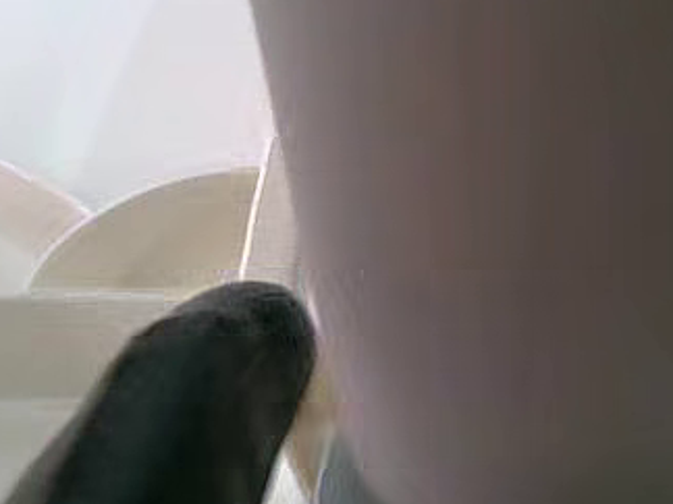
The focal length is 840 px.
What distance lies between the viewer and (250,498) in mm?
70

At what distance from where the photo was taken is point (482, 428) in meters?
0.06

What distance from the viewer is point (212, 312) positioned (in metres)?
0.08

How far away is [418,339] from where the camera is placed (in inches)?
2.13

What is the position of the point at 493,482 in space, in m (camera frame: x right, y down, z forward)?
(0.011, 0.016, 0.059)

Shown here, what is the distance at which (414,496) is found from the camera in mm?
67

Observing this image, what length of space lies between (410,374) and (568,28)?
2.7 cm

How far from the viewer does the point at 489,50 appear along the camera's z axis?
41 mm

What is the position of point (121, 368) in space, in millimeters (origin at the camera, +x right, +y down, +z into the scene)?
(-18, 10, 72)

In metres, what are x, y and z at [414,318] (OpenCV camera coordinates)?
(0.005, 0.004, 0.053)

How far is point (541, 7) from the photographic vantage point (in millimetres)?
38

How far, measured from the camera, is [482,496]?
61 mm

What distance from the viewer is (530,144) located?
44 millimetres
